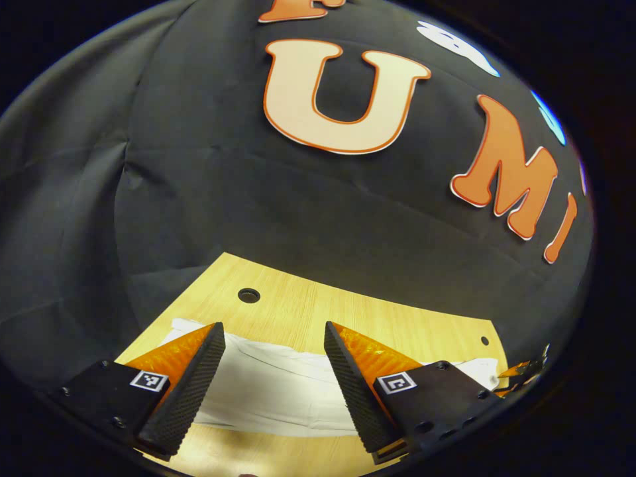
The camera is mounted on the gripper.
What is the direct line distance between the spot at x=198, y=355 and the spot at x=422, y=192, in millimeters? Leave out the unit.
472
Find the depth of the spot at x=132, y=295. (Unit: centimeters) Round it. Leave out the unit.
44
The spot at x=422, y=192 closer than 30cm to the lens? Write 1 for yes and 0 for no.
0
